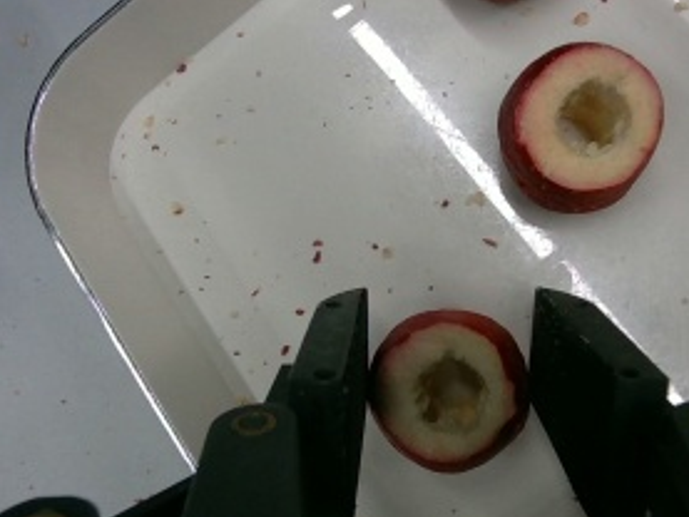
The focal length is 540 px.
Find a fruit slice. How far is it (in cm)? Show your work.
Position in the image: (578, 120)
Opposite edges: (515, 80), (641, 170)
Size in pixels = √((641 - 515)² + (170 - 80)²) = 155 px
Real size ≈ 2.8 cm
Depth = focal length · real size / size in pixels = 540 · 2.8 / 155 = 9.8 cm
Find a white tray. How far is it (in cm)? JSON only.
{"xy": [267, 172], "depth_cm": 12.7}
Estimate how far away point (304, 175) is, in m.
0.126
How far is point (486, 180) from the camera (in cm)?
11.8
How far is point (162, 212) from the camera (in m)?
0.131
